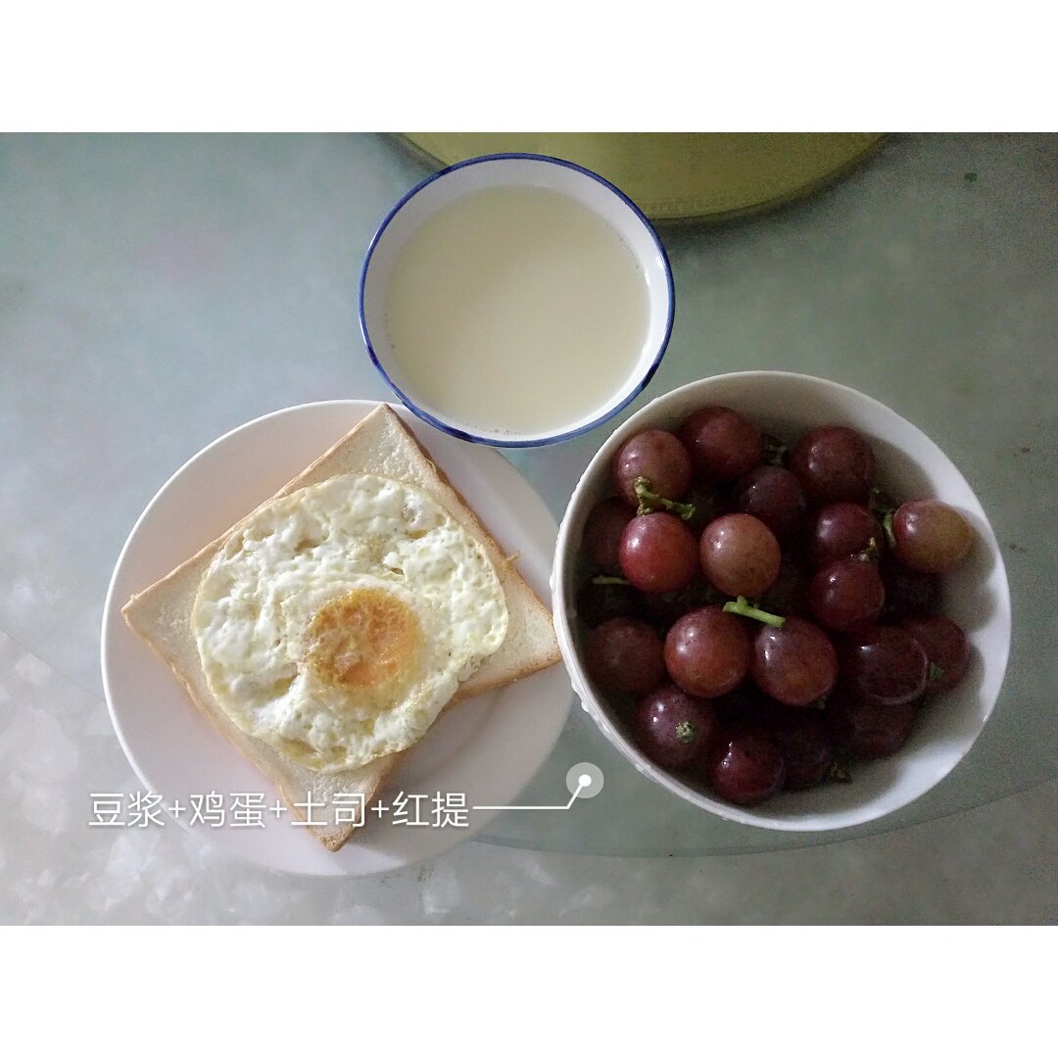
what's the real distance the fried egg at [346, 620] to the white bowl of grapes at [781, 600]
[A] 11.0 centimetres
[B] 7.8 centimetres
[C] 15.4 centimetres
C
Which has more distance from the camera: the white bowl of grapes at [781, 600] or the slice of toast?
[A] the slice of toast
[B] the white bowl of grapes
A
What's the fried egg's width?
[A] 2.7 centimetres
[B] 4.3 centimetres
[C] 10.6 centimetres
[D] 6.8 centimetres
C
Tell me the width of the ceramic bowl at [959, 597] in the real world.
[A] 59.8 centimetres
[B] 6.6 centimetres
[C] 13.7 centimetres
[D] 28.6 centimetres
C
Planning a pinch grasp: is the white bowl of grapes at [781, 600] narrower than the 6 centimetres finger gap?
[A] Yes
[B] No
B
